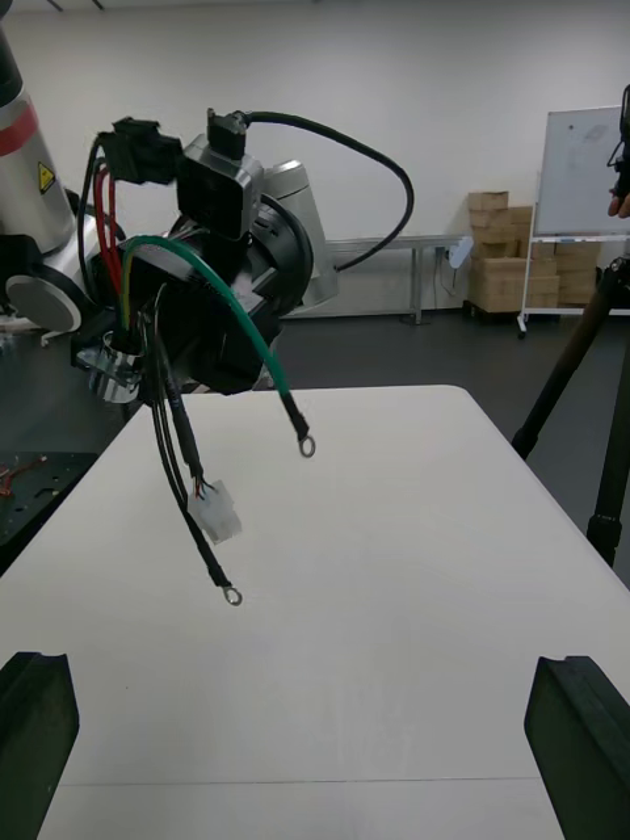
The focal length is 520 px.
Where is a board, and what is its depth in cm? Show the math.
Location: (576, 185)
Endpoints: (580, 111), (582, 233)
Size in pixels = √((582 - 580)² + (233 - 111)²) = 122 px
Real size ≈ 92.0 cm
Distance = focal length × real size / size in pixels = 520 × 92.0 / 122 = 392.1 cm
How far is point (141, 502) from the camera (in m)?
0.767
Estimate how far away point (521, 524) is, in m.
0.676
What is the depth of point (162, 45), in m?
4.615
